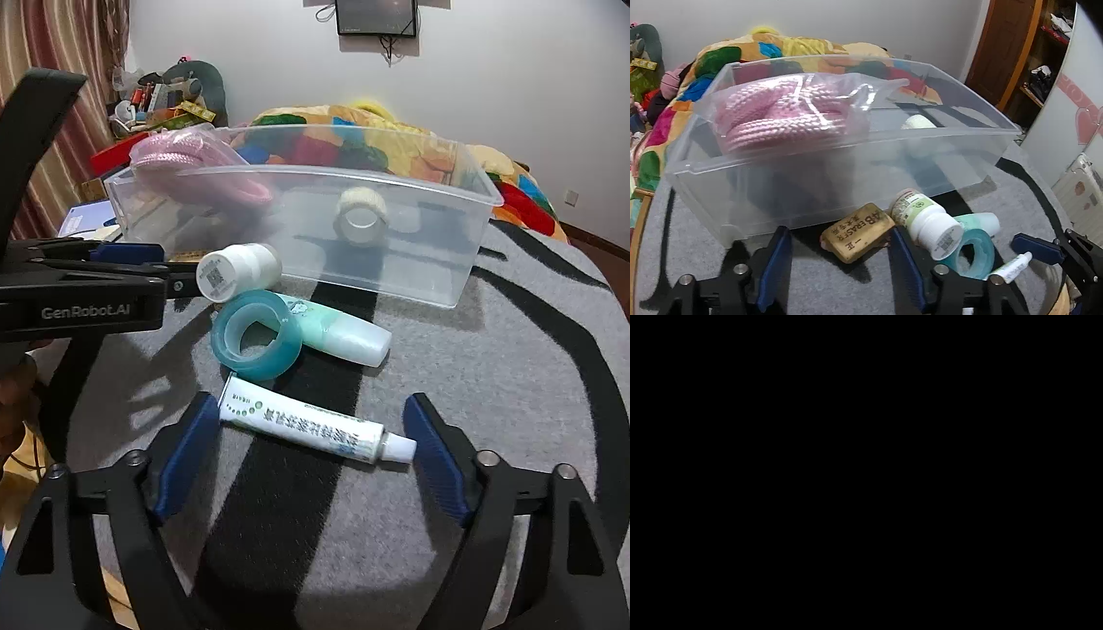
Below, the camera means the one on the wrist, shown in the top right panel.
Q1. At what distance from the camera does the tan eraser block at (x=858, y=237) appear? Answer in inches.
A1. 4.3 inches.

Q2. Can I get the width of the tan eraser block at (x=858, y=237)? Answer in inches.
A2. About 1.0 inches, judging by the image.

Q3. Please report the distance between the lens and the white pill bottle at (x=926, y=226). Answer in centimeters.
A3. 10.2 centimeters or so.

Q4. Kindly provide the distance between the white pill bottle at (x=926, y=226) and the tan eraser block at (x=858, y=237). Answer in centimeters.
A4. 3.9 centimeters or so.

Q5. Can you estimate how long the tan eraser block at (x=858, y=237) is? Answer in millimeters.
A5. Somewhere around 41 millimeters.

